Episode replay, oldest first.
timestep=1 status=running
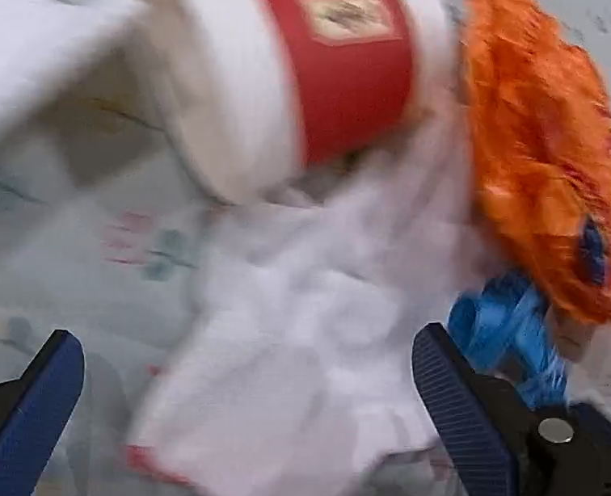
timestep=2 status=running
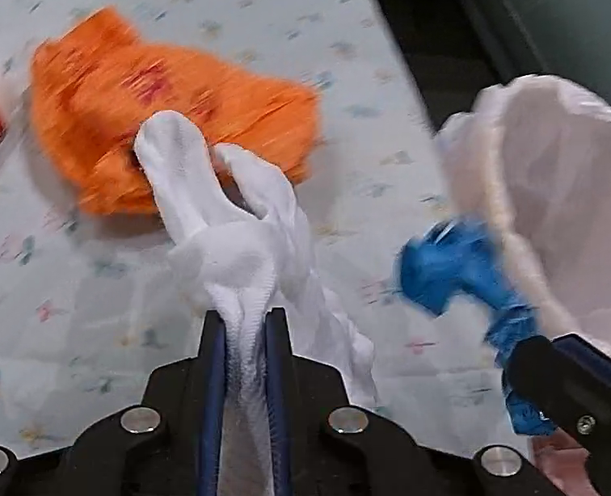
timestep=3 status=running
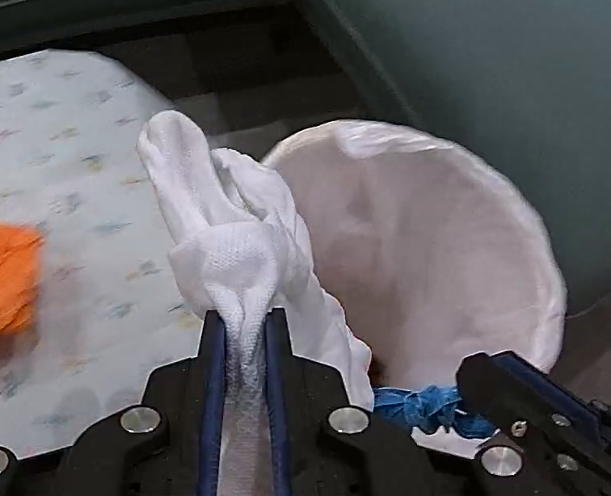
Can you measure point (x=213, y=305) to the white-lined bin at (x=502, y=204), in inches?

~12.8 inches

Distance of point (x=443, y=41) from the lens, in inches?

~24.4 inches

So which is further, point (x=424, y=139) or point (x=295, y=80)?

point (x=295, y=80)

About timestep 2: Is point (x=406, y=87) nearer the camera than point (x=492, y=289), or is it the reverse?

point (x=492, y=289)

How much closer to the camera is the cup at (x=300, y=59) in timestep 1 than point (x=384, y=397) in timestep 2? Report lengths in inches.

5.2 inches

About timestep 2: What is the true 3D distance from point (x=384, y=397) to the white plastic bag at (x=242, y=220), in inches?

~6.4 inches

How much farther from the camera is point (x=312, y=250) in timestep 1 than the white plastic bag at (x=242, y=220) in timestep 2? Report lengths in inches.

0.9 inches

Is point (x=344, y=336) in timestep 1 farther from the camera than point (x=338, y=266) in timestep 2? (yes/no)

no

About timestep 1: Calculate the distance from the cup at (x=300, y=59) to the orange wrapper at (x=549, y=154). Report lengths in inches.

~3.3 inches

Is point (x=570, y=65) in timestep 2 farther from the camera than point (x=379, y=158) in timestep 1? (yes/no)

yes

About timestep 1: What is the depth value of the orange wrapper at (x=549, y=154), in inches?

~5.5 inches

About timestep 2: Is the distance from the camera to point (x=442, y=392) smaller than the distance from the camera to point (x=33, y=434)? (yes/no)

no

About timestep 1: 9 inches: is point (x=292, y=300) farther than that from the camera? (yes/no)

no

